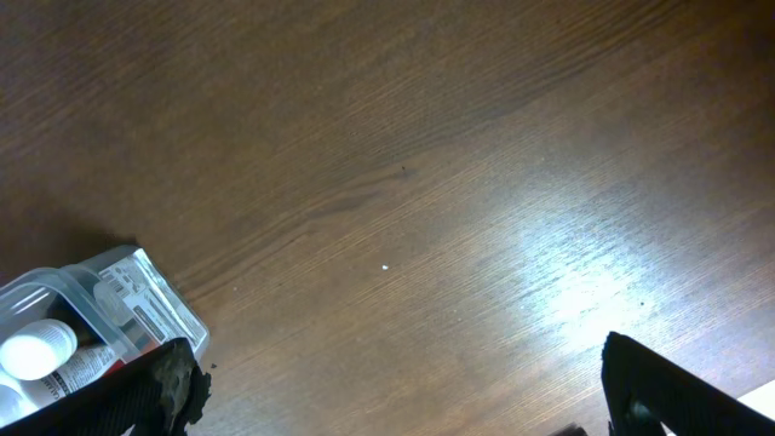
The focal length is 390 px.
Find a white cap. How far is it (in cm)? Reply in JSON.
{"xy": [39, 346], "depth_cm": 22.1}
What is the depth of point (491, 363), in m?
0.375
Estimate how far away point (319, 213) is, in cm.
33.1
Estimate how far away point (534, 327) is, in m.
0.369
